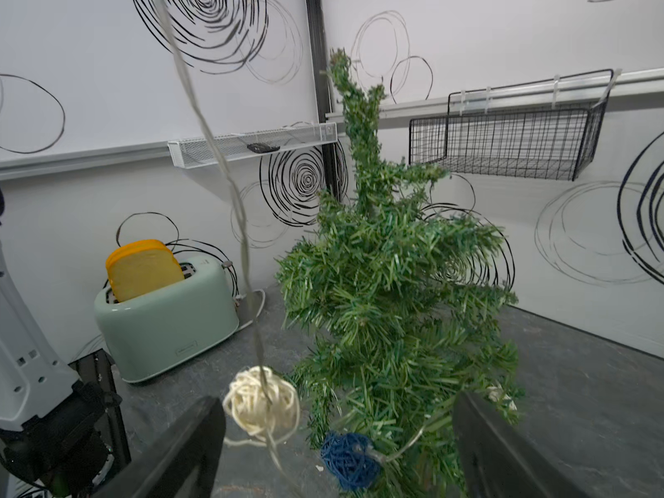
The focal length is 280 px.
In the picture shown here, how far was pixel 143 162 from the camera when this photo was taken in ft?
2.054

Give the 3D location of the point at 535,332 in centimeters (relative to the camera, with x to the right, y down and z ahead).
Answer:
(41.3, 15.7, 55.3)

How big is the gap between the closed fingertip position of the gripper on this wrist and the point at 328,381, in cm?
13.3

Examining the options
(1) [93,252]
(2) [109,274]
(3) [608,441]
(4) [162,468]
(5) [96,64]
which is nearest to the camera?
(4) [162,468]

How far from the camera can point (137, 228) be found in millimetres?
646

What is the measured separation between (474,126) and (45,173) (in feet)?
2.758

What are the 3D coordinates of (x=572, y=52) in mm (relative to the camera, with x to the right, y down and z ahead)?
(410, -312, 462)

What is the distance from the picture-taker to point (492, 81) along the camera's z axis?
1.836ft

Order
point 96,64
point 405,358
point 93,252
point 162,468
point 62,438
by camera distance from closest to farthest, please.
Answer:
point 162,468
point 405,358
point 62,438
point 96,64
point 93,252

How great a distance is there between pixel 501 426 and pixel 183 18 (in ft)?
2.747

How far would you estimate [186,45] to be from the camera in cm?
63.2

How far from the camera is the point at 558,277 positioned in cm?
58.4

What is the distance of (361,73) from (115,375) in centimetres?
90.1

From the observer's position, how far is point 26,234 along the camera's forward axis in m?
0.531

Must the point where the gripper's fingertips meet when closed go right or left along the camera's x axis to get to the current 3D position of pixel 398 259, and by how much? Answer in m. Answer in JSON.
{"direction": "right", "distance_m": 0.039}

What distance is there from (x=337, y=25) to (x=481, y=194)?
59.6 centimetres

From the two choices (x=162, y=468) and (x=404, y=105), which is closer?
(x=162, y=468)

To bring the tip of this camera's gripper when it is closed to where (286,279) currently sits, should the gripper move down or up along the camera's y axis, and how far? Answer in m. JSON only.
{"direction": "up", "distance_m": 0.028}

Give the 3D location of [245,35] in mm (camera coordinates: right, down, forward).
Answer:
(-219, -503, 708)

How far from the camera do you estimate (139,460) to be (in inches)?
2.62

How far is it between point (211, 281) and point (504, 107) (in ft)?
2.160

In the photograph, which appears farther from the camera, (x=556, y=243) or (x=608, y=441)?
(x=556, y=243)

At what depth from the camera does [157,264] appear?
20.23 inches

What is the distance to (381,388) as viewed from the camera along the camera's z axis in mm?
204

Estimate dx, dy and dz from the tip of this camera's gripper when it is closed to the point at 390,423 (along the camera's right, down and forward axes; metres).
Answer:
(0.038, 0.064, 0.099)

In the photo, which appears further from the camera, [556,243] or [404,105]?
[404,105]

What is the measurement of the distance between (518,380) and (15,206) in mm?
929
